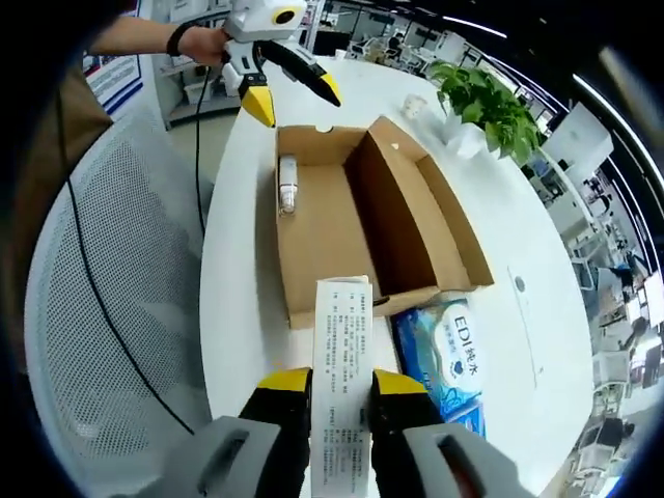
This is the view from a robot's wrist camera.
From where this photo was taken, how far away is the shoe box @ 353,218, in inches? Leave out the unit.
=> 13.1
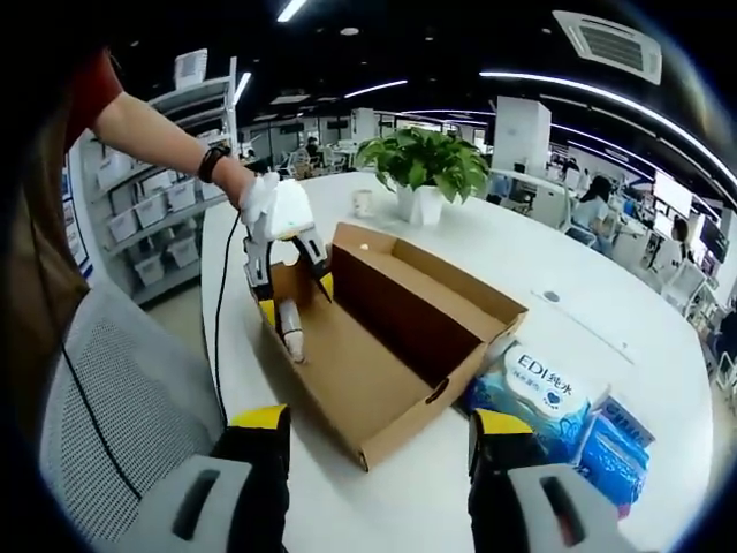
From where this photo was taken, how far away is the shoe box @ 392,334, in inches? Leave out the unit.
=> 13.3
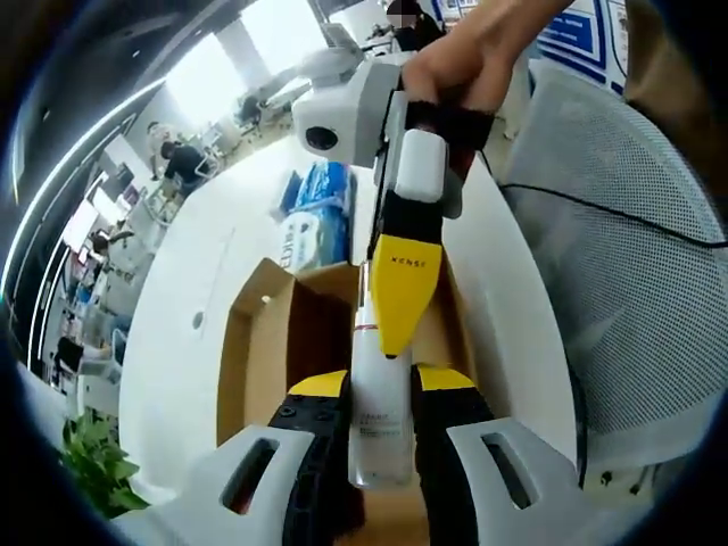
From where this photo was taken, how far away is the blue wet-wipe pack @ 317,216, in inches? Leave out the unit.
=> 12.7
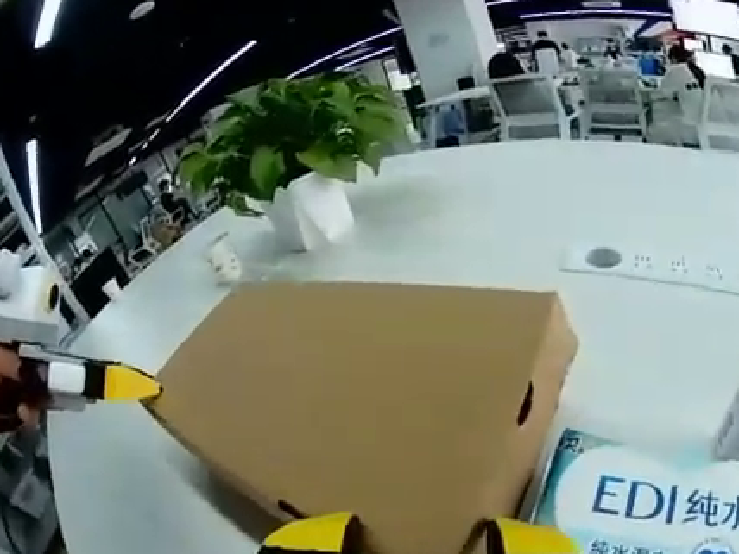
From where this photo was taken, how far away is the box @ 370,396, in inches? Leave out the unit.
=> 5.9
